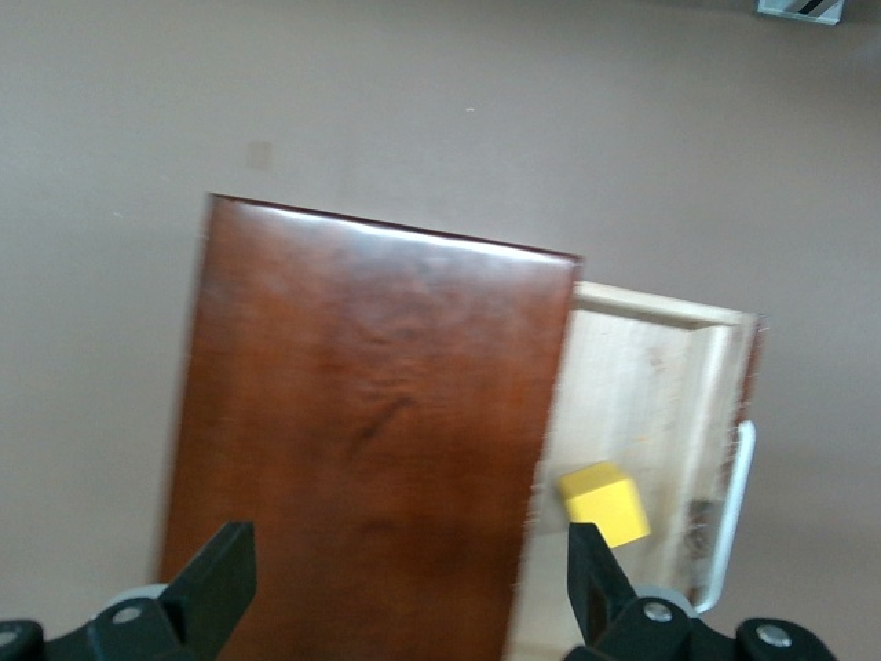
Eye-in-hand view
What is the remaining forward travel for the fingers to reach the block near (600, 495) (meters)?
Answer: 0.240 meters
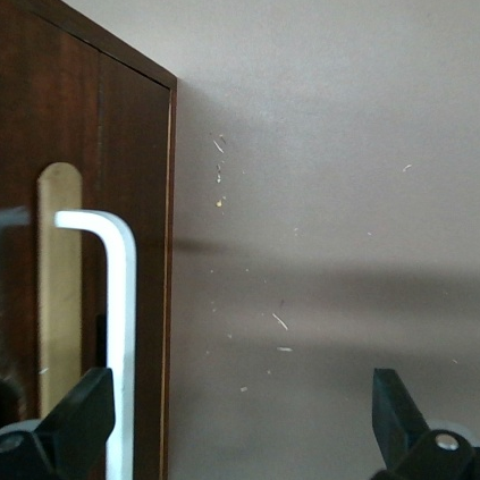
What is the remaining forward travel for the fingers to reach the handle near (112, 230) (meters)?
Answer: 0.017 meters
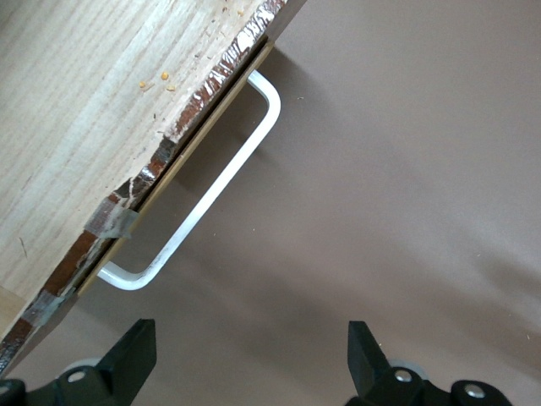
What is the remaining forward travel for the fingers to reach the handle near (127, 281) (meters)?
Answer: 0.052 meters
